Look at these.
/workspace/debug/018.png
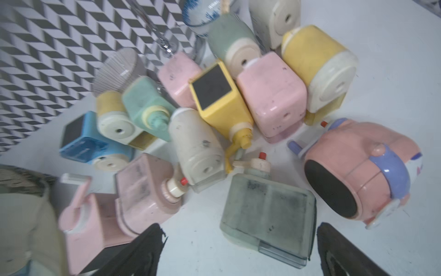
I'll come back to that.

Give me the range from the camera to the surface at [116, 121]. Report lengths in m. 0.213
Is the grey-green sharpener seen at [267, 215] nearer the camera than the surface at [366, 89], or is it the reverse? grey-green sharpener seen at [267, 215]
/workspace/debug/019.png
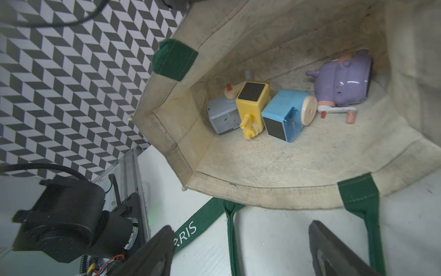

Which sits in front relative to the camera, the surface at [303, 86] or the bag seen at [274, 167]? bag seen at [274, 167]
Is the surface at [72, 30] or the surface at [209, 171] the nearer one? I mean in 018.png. surface at [209, 171]
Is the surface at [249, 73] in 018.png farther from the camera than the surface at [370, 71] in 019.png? no
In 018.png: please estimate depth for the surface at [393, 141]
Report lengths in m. 0.117
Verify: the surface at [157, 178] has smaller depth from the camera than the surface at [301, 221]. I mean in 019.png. no
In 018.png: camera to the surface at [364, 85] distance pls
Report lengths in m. 0.205
